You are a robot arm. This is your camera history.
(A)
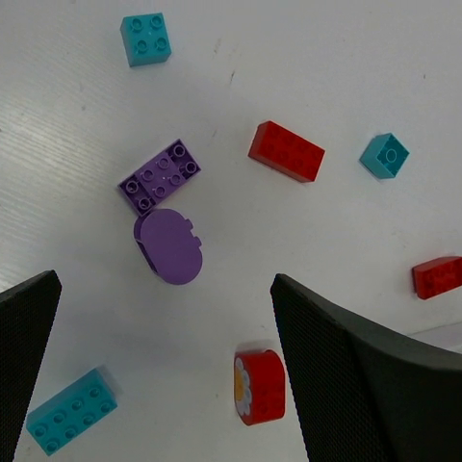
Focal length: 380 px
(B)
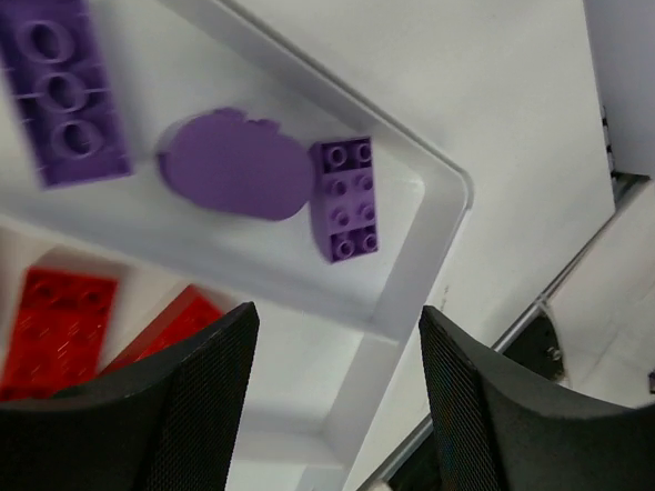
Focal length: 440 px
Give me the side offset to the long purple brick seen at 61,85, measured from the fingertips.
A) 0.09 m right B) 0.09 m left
B
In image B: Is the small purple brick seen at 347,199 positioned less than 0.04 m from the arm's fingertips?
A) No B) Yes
A
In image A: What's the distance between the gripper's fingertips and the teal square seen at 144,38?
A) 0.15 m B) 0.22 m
B
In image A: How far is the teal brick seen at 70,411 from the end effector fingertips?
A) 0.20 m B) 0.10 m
A
